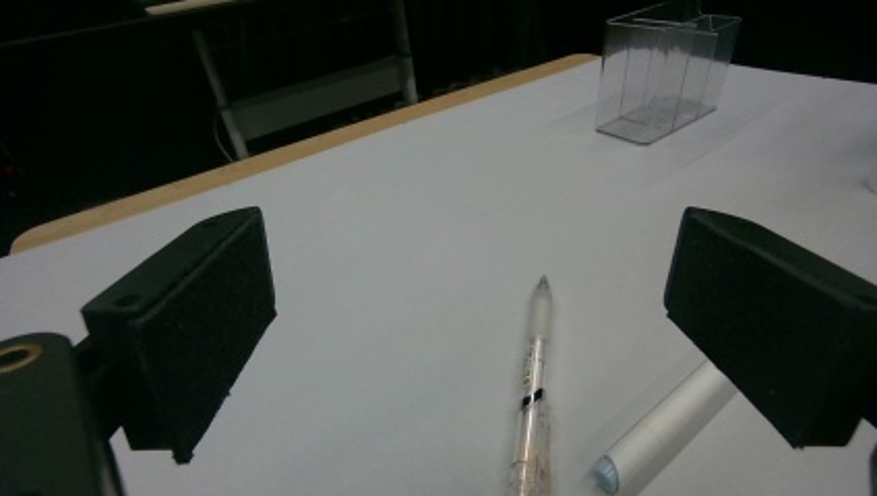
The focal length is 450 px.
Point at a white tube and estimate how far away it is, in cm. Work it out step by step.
Pixel: (646, 449)
Endpoints: (647, 416), (680, 449)
Span in pixels = √((680 − 647)² + (449 − 416)²) = 47 px
True span ≈ 1.9 cm
Distance from the camera = focal length × true span ÷ span in pixels = 450 × 1.9 ÷ 47 = 18.2 cm
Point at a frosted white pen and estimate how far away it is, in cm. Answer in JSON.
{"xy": [524, 459], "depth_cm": 18.7}
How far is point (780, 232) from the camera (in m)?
0.296
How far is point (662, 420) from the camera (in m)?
0.191
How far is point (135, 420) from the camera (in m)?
0.064
